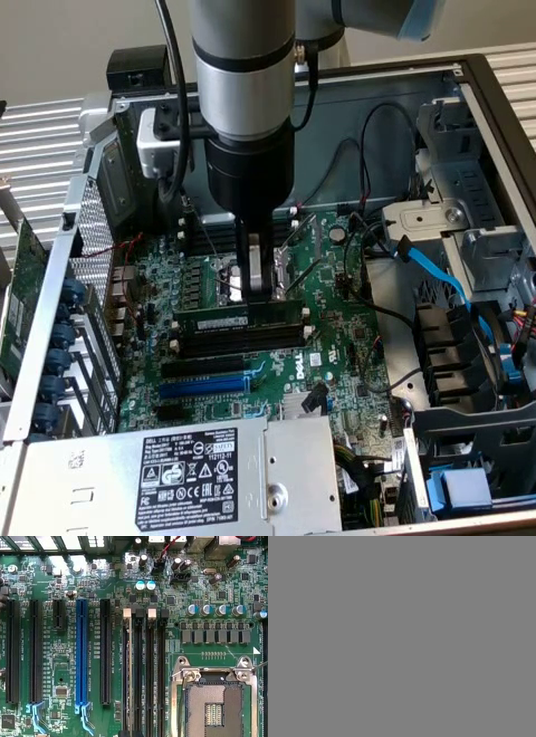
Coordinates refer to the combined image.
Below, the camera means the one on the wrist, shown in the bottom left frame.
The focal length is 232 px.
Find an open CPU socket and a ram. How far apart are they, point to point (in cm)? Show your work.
Open CPU socket: at (216, 713), depth ≈ 20.2 cm
Ram: at (128, 672), depth ≈ 20.3 cm
Gap in the image plane ≈ 8.5 cm
Depth gap = 20.3 - 20.2 = 0.1 cm
Distance = sqrt(gap in the image plane^2 + depth gap^2) = sqrt(8.5^2 + 0.1^2) = 8.5 cm
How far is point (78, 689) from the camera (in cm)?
19.8
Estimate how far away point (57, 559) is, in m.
0.207
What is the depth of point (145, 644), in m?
0.204
